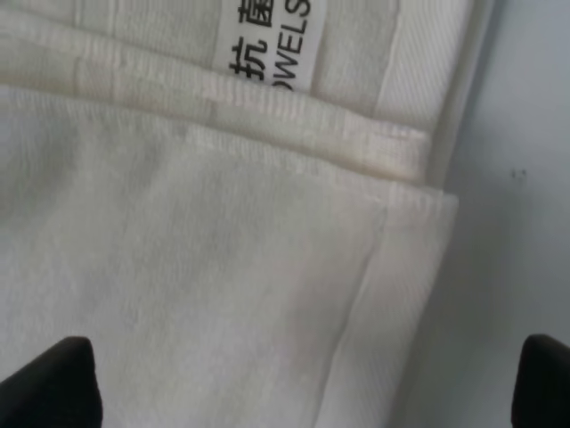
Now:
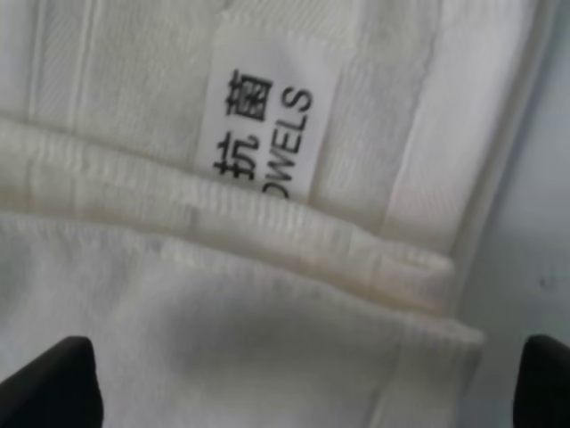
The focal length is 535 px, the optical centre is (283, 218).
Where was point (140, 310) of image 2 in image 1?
[167, 191]
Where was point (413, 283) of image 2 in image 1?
[394, 155]
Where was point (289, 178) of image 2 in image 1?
[293, 76]
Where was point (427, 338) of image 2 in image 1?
[405, 200]
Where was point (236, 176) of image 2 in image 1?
[249, 76]
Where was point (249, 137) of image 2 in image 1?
[259, 42]
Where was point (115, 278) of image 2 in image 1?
[147, 162]
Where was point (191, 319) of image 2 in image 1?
[211, 197]
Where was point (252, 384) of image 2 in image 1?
[261, 253]
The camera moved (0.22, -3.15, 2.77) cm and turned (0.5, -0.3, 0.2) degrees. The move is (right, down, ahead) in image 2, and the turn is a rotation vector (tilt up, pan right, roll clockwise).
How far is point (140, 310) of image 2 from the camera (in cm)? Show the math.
In image 1: (167, 191)
Lens distortion: small
Corrected for the turn = (167, 191) rotated by (-0.5, 0.3, -0.2) degrees = (170, 196)
Disparity in y = 196 − 310 = -114 px
Pixels from centre = 196 − 218 = -22 px
Depth = (focal length × move down − pixels from centre × move ahead) / disparity = (535 × (-3.15) − (-22) × 2.77) / (-114) = (-1685.25 − (-60.94)) / (-114) = -1624.31 / (-114) = 14.2 cm
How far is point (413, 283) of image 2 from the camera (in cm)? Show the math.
In image 1: (394, 155)
Lens distortion: small
Corrected for the turn = (394, 155) rotated by (-0.5, 0.3, -0.2) degrees = (397, 159)
Disparity in y = 159 − 283 = -124 px
Pixels from centre = 159 − 218 = -59 px
Depth = (focal length × move down − pixels from centre × move ahead) / disparity = (535 × (-3.15) − (-59) × 2.77) / (-124) = (-1685.25 − (-163.43)) / (-124) = -1521.82 / (-124) = 12.3 cm
